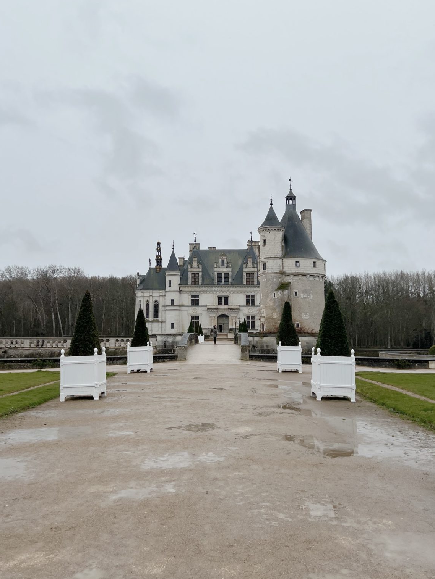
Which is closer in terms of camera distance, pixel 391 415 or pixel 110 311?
pixel 391 415

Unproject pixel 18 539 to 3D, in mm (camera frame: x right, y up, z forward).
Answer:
(-1847, -2331, 4846)

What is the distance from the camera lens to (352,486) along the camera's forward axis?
21.3 ft

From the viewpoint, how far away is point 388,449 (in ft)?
28.4

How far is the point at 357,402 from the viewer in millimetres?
14630

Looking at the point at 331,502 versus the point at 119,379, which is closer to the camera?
the point at 331,502

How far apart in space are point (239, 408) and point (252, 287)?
47.5m

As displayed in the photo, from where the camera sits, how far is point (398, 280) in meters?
79.3

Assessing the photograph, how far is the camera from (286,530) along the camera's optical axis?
5.03 meters

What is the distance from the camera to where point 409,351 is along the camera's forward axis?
5634 cm

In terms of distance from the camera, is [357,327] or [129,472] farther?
[357,327]

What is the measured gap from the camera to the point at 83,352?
53.3 ft

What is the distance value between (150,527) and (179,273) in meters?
55.0

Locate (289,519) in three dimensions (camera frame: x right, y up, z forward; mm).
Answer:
(729, -2345, 5326)

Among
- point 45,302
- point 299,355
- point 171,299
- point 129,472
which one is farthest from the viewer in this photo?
point 45,302

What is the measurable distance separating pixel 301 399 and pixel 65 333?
212 ft

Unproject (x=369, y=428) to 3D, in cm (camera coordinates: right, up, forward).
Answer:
(310, -283, 1061)

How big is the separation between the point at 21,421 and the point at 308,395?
26.8ft

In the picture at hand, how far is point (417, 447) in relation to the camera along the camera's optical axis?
8820mm

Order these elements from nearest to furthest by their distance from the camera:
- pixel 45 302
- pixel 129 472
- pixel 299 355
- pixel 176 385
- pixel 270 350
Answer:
pixel 129 472
pixel 176 385
pixel 299 355
pixel 270 350
pixel 45 302

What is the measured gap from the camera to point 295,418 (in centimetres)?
1137

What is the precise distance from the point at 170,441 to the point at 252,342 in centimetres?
3391

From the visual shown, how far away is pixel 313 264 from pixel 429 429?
38.2 m
